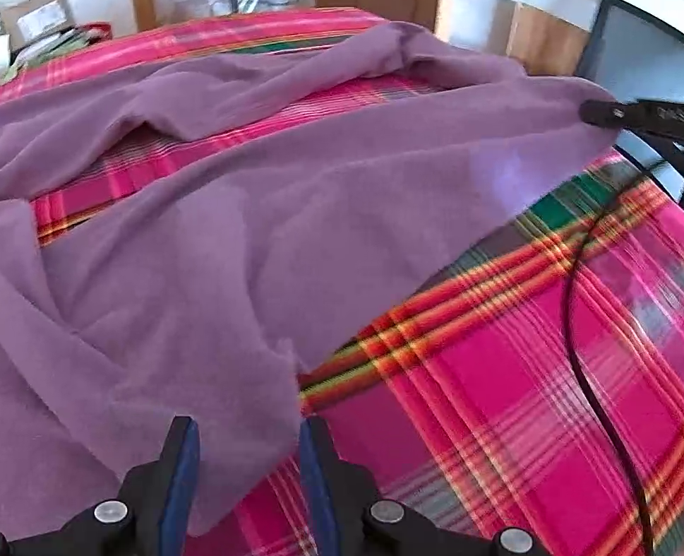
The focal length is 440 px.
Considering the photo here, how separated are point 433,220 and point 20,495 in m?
0.233

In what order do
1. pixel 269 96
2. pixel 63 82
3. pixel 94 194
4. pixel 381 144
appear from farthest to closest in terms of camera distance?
pixel 63 82, pixel 269 96, pixel 381 144, pixel 94 194

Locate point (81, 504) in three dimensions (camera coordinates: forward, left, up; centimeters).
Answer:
(11.5, 8.7, -7.9)

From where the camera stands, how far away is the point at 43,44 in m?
0.857

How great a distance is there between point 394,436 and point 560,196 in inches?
9.00

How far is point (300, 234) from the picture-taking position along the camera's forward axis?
210 mm

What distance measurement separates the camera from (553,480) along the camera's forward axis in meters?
0.146

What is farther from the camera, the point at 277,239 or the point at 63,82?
the point at 63,82

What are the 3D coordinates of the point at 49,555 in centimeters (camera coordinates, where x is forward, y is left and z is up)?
(5.4, 5.1, -5.1)

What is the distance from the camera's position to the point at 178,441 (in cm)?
9.5

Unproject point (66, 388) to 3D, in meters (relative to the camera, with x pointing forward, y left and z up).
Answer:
(0.136, 0.103, -0.041)

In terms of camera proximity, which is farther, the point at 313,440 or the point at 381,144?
the point at 381,144

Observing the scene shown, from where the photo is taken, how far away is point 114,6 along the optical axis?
1036 mm

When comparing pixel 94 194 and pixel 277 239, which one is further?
pixel 94 194

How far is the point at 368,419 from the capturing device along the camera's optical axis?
159 millimetres

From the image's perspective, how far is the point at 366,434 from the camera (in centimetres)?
15.4

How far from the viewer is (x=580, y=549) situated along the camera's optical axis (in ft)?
0.416

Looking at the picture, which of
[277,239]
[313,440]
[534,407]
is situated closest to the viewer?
[313,440]

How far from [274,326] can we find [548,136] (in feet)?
0.845

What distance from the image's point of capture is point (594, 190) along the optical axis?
1.000 ft

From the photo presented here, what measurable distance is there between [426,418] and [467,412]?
0.72 inches

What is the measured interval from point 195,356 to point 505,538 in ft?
0.425

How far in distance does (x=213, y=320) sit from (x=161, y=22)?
1.696m
